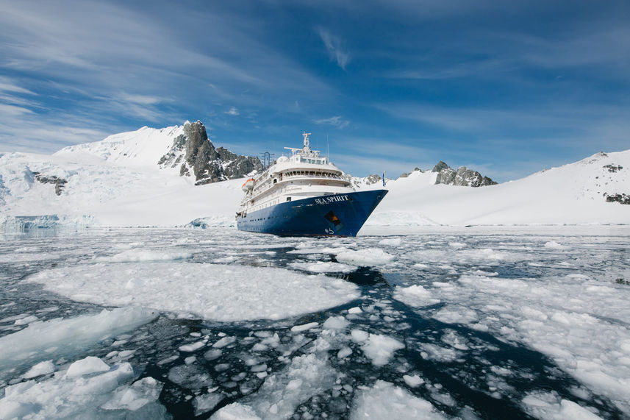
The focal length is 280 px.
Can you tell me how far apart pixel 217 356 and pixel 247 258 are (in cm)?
820

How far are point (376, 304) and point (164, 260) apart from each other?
8.90 metres

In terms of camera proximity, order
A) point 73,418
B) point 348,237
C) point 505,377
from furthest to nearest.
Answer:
point 348,237 > point 505,377 > point 73,418

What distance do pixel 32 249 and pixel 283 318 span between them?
18.2m

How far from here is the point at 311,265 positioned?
360 inches

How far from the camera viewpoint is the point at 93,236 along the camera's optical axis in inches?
1107

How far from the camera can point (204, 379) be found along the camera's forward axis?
2629 mm

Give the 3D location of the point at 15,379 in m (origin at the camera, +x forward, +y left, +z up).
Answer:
(2.65, 2.89, -1.63)

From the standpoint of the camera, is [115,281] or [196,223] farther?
[196,223]

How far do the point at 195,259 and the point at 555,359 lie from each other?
10.9 metres

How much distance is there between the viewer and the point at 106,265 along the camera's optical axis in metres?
9.09

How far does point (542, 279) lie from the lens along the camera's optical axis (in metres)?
6.73

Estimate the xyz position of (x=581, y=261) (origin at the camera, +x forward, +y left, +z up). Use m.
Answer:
(9.70, -9.38, -1.81)

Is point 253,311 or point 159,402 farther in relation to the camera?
point 253,311

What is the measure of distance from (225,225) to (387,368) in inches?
2309

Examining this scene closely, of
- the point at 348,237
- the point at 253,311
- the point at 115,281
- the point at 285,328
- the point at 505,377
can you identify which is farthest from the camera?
the point at 348,237

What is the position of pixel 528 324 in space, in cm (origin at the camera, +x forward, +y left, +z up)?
(395, -307, -164)

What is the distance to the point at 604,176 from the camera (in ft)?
196

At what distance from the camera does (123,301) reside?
519cm

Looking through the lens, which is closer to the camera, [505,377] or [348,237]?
[505,377]

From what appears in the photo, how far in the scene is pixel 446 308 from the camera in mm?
4730

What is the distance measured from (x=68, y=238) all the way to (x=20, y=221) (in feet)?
190

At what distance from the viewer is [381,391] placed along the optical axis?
2.43 meters
